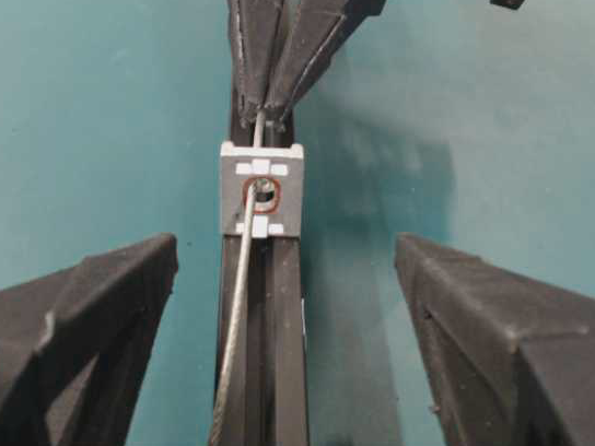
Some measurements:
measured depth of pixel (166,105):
11 inches
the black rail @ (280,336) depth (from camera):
6 inches
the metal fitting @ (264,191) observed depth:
7 inches
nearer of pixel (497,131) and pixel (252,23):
pixel (252,23)
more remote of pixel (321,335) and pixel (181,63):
pixel (181,63)
